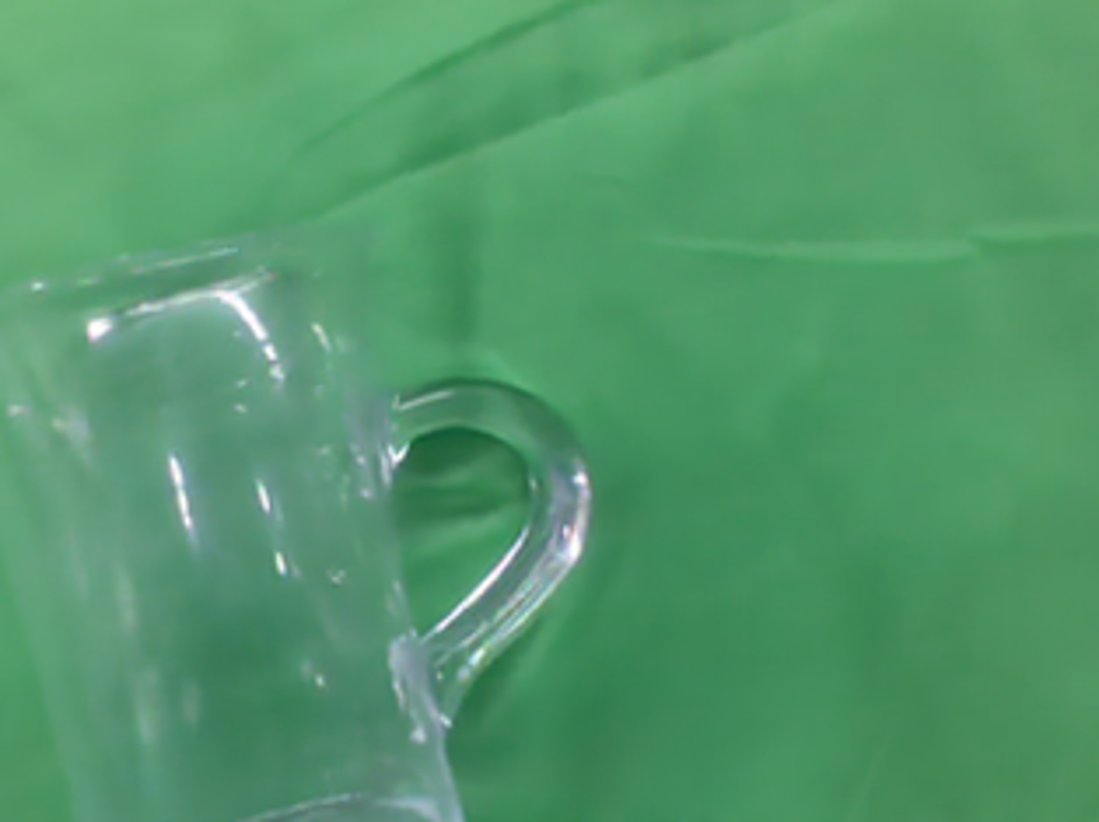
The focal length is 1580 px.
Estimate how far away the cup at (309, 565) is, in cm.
35.0
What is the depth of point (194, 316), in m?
0.35
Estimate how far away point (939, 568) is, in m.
0.33
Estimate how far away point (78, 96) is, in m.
0.35
